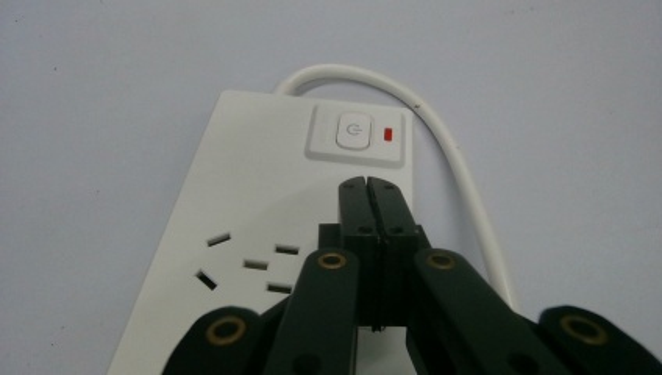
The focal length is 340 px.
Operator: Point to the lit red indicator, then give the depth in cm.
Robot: 389,135, 13.6 centimeters
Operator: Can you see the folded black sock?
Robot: No
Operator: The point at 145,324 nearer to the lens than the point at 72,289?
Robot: Yes
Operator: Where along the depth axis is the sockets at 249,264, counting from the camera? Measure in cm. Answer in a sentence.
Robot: It's roughly 11.1 centimeters from the lens.
